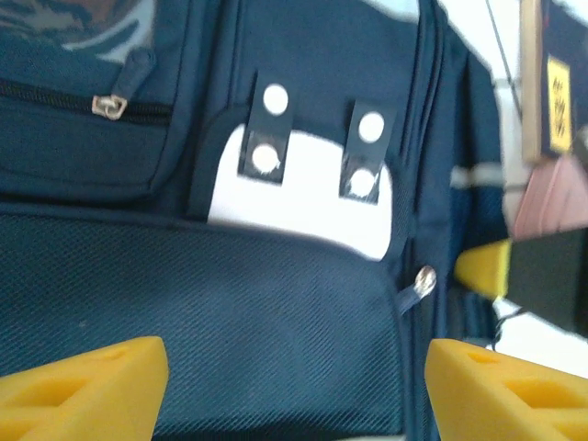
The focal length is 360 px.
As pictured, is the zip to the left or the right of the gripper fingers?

left

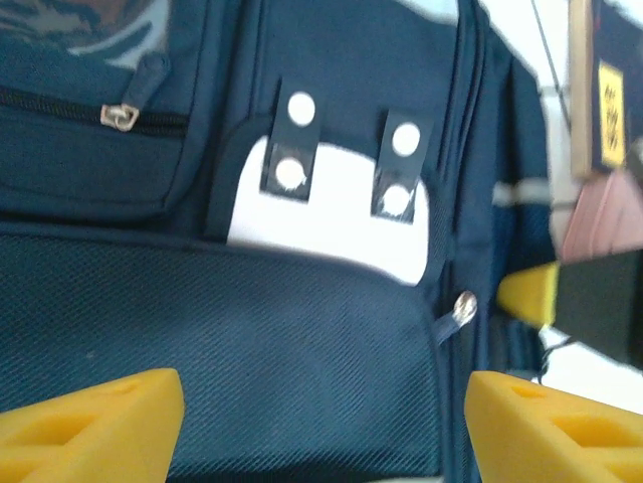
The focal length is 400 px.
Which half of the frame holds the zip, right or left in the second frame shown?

left

